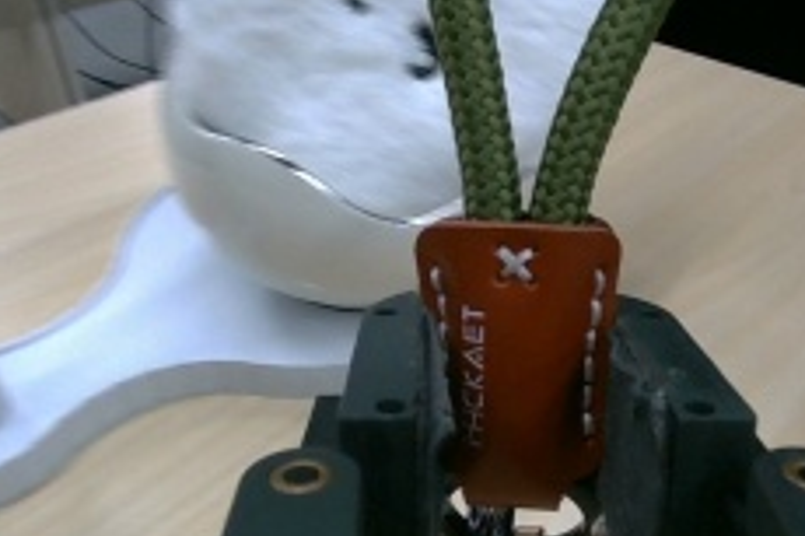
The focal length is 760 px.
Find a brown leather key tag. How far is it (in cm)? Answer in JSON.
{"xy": [516, 275], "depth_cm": 9.3}
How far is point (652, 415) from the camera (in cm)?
8.0
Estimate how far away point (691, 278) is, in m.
0.320
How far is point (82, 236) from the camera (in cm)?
33.9
